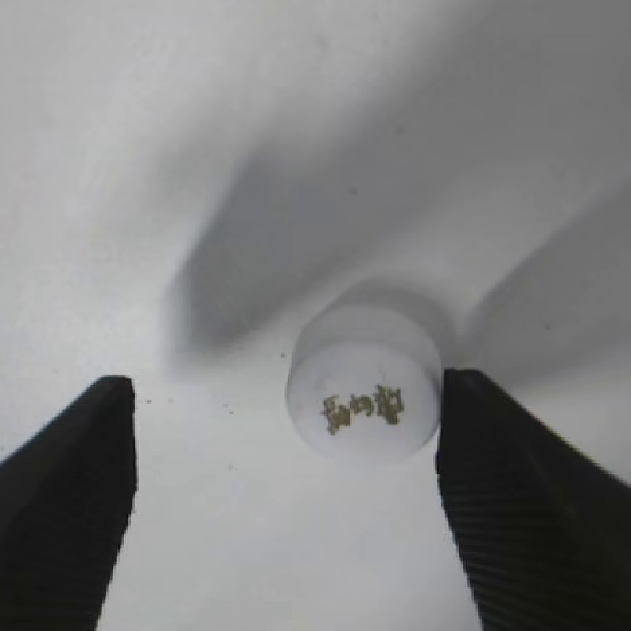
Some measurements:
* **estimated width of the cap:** 25 mm
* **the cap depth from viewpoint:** 104 mm
